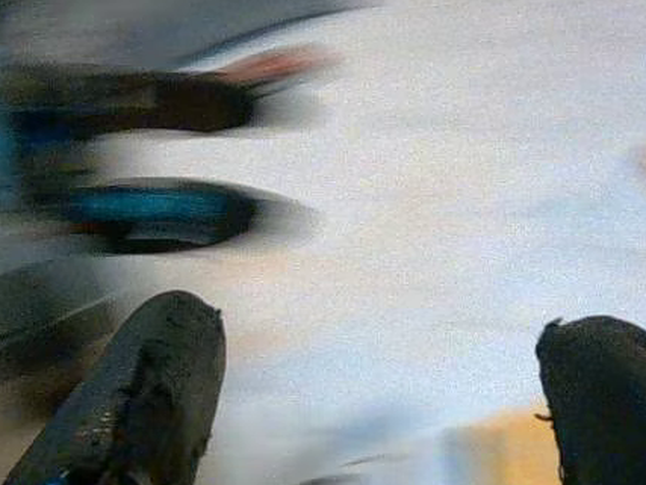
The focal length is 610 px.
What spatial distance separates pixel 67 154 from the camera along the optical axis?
0.765 ft

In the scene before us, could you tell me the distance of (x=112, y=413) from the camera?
65 mm

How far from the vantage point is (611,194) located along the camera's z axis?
433mm

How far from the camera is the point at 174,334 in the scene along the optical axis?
8.2cm

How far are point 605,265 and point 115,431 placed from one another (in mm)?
372

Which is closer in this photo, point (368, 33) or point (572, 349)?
point (572, 349)

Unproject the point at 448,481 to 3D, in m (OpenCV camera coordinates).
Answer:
(0.062, 0.118, 0.296)

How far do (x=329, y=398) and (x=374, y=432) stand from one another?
42mm

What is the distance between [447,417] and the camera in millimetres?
326

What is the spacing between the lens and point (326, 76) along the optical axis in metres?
0.799

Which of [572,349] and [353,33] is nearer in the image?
[572,349]

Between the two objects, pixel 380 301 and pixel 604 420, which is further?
pixel 380 301

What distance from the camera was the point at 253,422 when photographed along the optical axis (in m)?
0.373

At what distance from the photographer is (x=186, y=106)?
0.258 m

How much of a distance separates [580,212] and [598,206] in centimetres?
1.4

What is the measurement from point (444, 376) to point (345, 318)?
0.090 m

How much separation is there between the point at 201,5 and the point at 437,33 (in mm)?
358

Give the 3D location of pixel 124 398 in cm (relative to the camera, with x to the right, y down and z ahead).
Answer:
(-2.2, 1.7, 6.8)

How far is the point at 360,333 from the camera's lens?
1.312 feet

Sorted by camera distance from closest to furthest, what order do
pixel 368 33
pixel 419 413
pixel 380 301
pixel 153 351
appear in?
pixel 153 351 → pixel 419 413 → pixel 380 301 → pixel 368 33

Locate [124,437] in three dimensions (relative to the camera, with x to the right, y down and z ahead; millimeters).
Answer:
(-21, 20, 63)

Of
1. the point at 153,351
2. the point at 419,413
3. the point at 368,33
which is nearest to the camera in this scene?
the point at 153,351
